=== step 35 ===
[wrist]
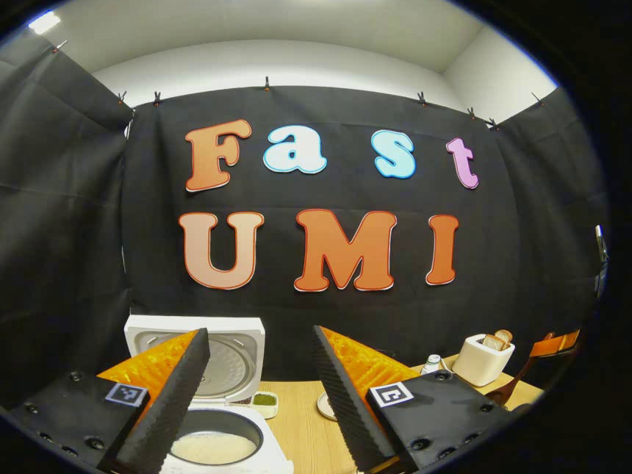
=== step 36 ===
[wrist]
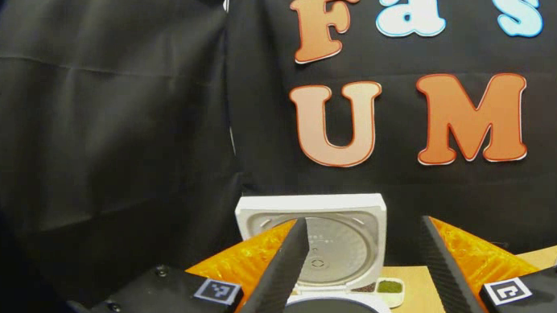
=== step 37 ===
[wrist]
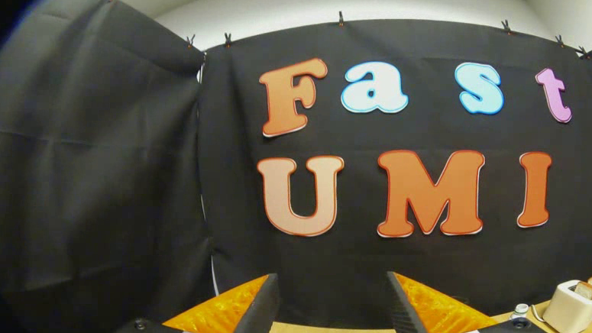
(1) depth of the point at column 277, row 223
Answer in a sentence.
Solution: The camera is 902 millimeters from the point at column 277, row 223.
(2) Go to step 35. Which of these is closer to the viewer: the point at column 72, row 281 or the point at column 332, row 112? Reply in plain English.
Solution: The point at column 72, row 281, by the look of it.
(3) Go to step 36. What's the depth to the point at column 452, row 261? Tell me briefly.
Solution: 88 millimeters or so.
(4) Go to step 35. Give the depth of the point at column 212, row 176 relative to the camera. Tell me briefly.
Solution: Close to 804 millimeters.
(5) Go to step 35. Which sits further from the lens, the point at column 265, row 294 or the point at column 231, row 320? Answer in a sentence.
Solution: That would be the point at column 265, row 294.
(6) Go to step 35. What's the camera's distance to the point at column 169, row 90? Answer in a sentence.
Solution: The point at column 169, row 90 sits about 817 millimeters away.
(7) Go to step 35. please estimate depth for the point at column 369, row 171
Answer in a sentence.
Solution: The point at column 369, row 171 sits about 857 millimeters away.
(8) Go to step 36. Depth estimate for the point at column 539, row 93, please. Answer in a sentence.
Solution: That's 461 millimeters.
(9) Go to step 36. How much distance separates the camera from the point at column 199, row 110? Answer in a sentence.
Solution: It's about 912 millimeters away.
